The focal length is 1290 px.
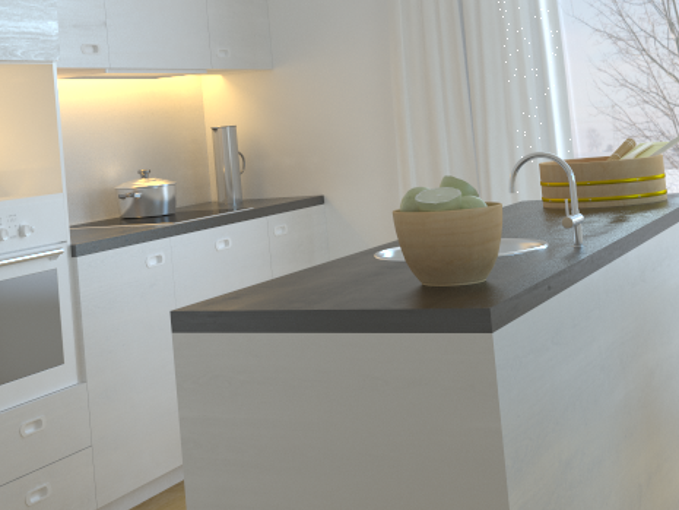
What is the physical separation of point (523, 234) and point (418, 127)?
2401 millimetres

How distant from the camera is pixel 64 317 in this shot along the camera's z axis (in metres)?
4.14

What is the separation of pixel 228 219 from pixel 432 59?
120 cm

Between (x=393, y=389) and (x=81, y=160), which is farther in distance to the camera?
(x=81, y=160)

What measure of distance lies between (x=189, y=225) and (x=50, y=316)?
906 millimetres

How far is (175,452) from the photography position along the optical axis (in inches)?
186

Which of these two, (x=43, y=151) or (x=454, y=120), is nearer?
(x=43, y=151)

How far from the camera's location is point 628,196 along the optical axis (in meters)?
4.04

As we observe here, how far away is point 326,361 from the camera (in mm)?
2284

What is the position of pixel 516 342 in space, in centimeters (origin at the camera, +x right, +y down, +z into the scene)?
(29, 14, 228)

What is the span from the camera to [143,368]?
4.54 meters

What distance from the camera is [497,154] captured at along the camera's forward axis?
5539mm

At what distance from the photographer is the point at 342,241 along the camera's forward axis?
5992mm

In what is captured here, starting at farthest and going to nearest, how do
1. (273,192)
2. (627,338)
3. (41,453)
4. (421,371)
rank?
1. (273,192)
2. (41,453)
3. (627,338)
4. (421,371)

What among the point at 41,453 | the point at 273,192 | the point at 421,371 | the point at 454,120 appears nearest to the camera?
the point at 421,371

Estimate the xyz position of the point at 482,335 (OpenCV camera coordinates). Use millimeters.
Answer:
(227, 125, 2169)

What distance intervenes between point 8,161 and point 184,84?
191 cm

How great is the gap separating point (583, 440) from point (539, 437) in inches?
12.1

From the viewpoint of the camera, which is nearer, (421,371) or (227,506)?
(421,371)

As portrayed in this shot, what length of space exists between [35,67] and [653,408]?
2153 mm

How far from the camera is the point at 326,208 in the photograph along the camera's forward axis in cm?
600

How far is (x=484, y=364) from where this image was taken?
2.17m

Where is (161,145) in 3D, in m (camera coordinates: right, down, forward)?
(-0.80, -0.49, 5.82)
